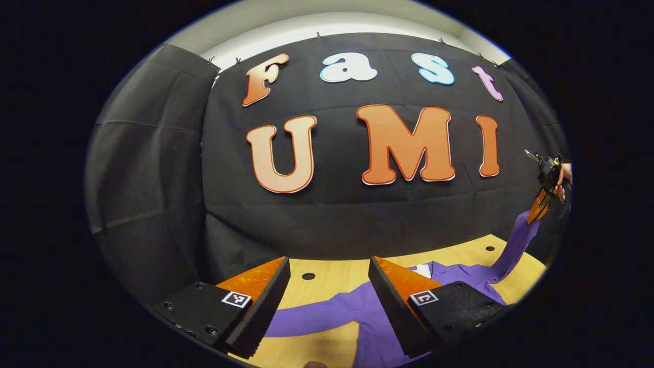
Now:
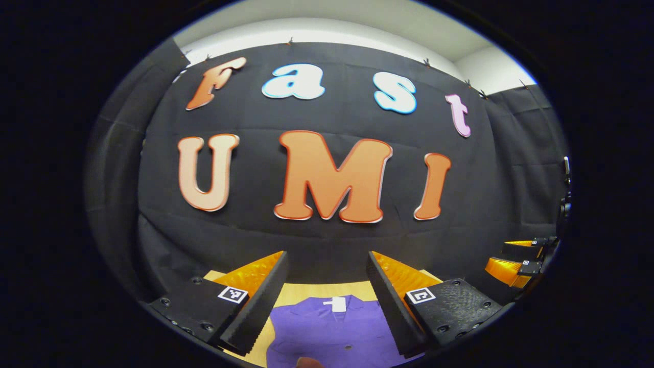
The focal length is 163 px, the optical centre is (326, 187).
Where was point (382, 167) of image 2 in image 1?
[447, 129]
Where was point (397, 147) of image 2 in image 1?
[452, 112]
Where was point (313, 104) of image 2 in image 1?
[372, 83]
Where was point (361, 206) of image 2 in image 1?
[437, 165]
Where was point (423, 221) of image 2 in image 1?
[488, 178]
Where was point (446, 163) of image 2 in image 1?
[493, 124]
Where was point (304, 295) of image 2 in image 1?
hidden
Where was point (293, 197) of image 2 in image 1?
[378, 163]
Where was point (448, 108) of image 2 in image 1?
[478, 77]
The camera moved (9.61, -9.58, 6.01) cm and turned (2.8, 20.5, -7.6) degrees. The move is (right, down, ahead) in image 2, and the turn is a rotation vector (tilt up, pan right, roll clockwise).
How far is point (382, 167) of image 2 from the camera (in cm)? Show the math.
Match in image 1: (447, 129)
Lens distortion: too large to triangulate
Estimated depth ≈ 57.4 cm
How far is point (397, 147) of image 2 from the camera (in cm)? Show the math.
Match in image 1: (452, 112)
Lens distortion: too large to triangulate
Estimated depth ≈ 58.0 cm
